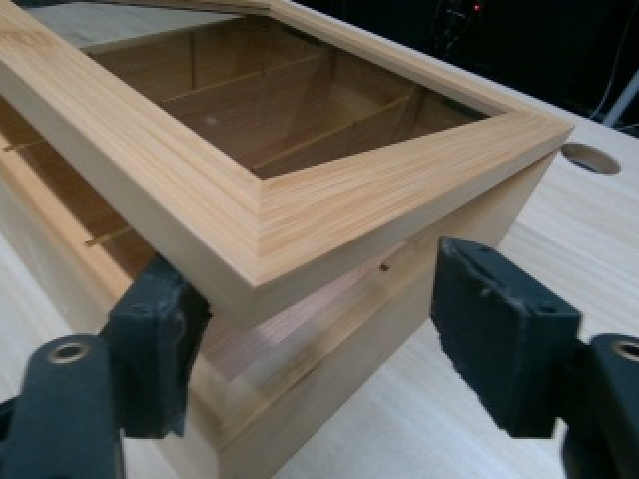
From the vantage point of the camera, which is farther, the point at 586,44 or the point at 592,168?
the point at 586,44

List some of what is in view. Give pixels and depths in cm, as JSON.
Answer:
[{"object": "box", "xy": [310, 380], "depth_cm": 12.5}, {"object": "lid", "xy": [260, 210], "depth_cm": 8.5}]

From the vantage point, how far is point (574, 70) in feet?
5.844

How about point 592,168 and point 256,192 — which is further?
point 592,168

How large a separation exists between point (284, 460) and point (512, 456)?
9.8 cm

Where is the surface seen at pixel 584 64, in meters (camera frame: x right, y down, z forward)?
(1.025, -0.681, 1.772)

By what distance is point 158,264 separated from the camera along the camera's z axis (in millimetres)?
84

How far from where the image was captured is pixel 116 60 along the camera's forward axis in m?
0.246

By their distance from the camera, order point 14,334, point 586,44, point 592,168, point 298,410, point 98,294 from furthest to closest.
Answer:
point 586,44
point 592,168
point 14,334
point 298,410
point 98,294

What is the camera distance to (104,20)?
468mm

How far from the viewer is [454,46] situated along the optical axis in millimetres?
1939

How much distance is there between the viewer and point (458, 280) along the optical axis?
8.8 cm

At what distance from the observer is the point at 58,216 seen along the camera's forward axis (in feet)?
0.447

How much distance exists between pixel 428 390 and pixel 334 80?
8.07 inches

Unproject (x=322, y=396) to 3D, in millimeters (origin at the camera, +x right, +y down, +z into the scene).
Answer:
(1, 54, 149)

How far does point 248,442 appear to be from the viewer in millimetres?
113

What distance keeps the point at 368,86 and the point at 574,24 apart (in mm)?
1863
